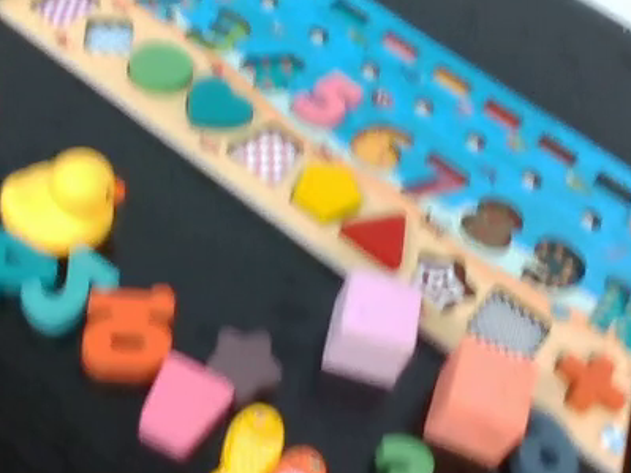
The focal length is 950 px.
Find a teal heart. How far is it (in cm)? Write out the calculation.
Position in the image: (215, 105)
Edges: (187, 102), (249, 102)
Size in pixels = 249 - 187 = 62 px
Real size ≈ 3.2 cm
Depth = focal length * real size / size in pixels = 950 * 3.2 / 62 = 49.0 cm
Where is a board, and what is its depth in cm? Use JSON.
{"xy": [538, 247], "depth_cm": 47.3}
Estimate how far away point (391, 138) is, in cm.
49.9
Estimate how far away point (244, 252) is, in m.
0.438
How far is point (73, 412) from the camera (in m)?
0.376
